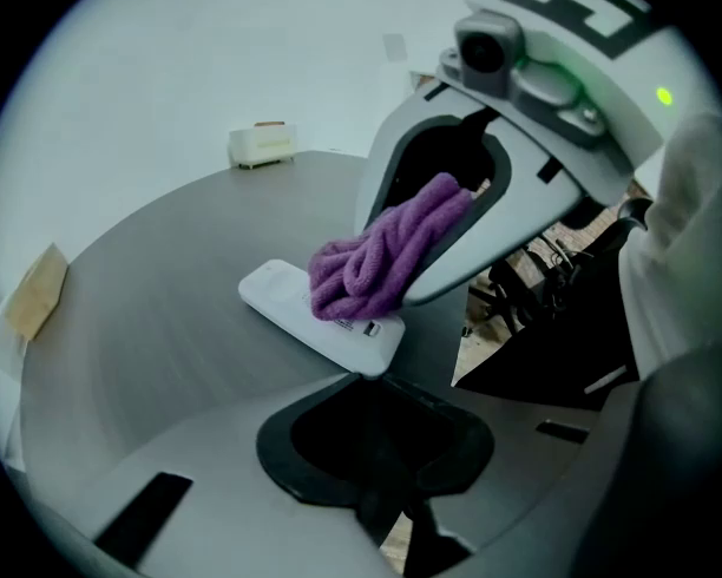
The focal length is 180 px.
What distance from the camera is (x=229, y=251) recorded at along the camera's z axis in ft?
0.600

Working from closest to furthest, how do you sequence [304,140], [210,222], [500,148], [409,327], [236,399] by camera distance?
[500,148] → [236,399] → [409,327] → [210,222] → [304,140]

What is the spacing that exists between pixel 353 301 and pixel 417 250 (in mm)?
46

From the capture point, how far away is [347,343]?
4.08 inches

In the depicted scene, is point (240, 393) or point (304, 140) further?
point (304, 140)

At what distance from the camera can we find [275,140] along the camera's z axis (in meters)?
0.450

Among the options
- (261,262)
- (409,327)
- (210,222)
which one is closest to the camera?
(409,327)

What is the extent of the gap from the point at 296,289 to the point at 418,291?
86 mm

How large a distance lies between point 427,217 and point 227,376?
0.161m

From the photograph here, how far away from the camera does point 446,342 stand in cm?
13.2

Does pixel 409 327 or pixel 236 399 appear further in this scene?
pixel 409 327

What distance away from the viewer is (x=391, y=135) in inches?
3.73

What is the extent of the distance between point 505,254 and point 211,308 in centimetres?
21.5

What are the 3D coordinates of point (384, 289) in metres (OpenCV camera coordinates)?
(0.013, 0.000, 0.099)

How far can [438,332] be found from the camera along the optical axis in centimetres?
13.8

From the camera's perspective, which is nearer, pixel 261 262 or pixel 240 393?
pixel 240 393

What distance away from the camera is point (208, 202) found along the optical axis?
283 mm

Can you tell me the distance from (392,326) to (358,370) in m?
0.034

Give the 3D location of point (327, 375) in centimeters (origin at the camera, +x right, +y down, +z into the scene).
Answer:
(-2.2, 5.7, 10.9)

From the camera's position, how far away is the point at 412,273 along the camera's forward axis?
0.097 metres

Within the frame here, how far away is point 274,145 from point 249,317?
0.626 metres

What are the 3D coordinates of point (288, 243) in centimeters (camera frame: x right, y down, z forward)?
(-8.7, -5.4, 20.1)

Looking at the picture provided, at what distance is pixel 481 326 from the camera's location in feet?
3.429
